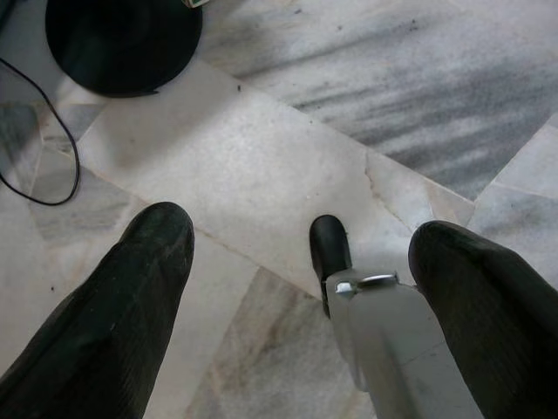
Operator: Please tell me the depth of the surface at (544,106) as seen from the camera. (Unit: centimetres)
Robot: 65.4 centimetres
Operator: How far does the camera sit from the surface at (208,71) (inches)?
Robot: 26.2 inches
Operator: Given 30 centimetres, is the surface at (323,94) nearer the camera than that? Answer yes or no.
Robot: No
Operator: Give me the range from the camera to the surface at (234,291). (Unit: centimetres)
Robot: 65.9 centimetres
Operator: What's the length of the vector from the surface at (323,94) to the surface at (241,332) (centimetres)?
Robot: 46.7 centimetres
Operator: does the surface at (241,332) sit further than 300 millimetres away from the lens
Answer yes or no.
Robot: Yes
